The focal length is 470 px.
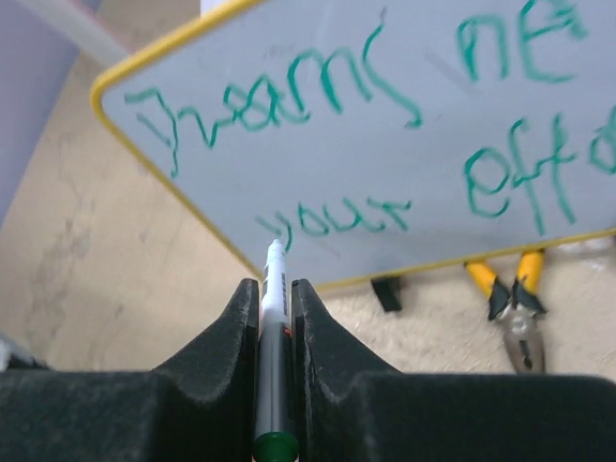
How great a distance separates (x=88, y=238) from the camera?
0.566 metres

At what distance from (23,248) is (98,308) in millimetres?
218

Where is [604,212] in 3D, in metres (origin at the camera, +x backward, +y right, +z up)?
(-0.266, 0.164, 0.010)

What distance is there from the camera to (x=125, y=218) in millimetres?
540

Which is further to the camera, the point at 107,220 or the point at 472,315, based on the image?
the point at 107,220

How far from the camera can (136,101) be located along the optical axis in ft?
0.796

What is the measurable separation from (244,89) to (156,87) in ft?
0.152

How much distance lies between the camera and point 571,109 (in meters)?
0.220

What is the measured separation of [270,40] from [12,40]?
0.679m

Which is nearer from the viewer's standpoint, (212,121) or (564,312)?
(212,121)

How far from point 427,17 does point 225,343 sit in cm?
15.9

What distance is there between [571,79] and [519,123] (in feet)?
0.092

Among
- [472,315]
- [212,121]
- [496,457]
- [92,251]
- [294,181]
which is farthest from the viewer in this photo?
[92,251]

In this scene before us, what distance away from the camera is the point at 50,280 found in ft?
1.889

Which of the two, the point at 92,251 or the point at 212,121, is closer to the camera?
the point at 212,121

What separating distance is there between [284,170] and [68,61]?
26.62 inches

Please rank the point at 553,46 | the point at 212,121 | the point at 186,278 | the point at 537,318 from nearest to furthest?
the point at 553,46 < the point at 212,121 < the point at 537,318 < the point at 186,278

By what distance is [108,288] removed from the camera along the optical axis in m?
0.513

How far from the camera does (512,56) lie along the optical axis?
203mm

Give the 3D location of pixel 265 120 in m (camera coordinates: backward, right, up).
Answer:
(-0.244, -0.023, 0.058)

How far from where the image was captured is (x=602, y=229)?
276 millimetres

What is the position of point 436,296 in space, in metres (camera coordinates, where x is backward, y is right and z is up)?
(-0.335, 0.091, -0.047)

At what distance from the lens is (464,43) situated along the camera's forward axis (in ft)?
0.660
